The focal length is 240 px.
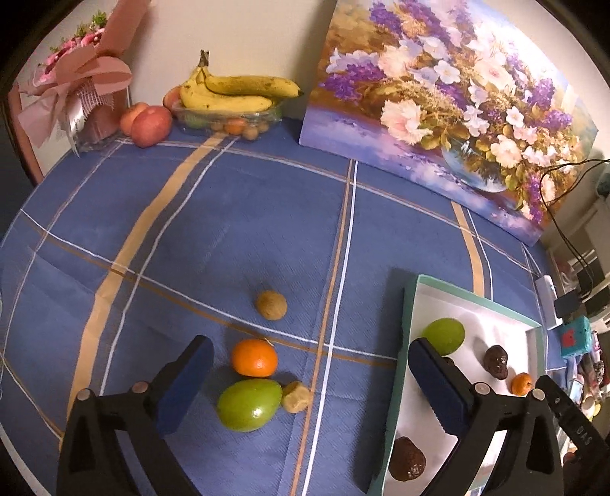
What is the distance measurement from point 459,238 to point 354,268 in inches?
7.81

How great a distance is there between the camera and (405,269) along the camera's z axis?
0.257m

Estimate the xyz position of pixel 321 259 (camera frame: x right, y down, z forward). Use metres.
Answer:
(0.014, -0.009, 0.243)

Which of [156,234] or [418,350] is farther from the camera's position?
[156,234]

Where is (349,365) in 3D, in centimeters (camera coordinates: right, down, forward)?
(3.7, 8.7, 19.6)

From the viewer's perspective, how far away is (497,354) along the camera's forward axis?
196mm

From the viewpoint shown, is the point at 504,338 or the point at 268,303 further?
the point at 504,338

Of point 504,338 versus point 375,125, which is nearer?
point 504,338

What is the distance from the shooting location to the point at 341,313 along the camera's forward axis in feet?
0.719

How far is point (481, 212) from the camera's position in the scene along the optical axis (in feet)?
1.183

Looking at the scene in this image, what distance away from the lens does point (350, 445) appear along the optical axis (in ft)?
0.521

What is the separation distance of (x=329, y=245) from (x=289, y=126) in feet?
0.887

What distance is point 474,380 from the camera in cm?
20.3

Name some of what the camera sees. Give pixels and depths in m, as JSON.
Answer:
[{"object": "white green-rimmed tray", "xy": [410, 289], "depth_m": 0.226}, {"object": "orange tangerine", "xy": [254, 358], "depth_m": 0.158}]

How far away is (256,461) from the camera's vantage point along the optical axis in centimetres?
13.9

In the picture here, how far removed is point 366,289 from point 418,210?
0.172 metres

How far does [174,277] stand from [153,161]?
0.215 metres

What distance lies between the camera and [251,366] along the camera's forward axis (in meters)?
0.156
